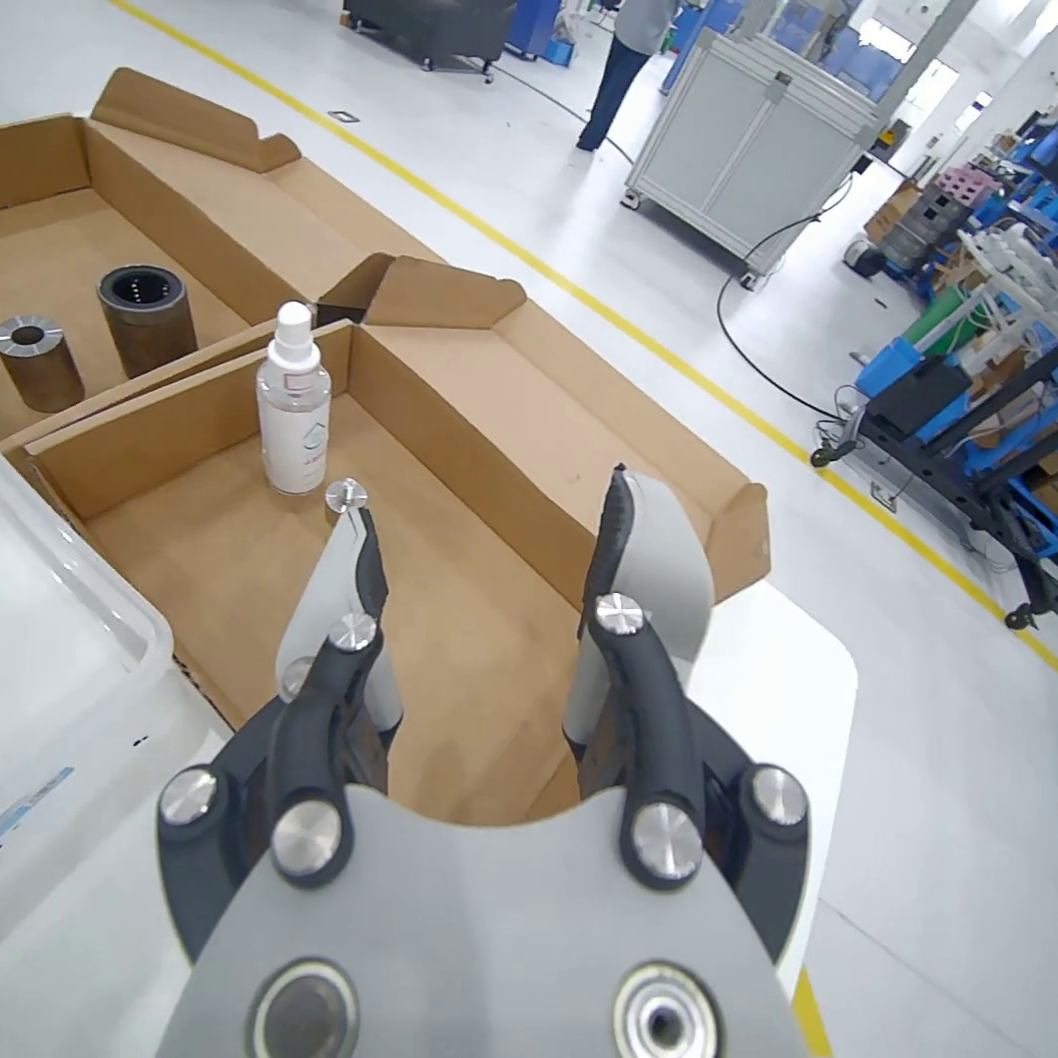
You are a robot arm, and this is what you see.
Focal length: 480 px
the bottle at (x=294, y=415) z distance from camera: 28 centimeters
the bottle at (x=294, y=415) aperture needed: 4 centimeters
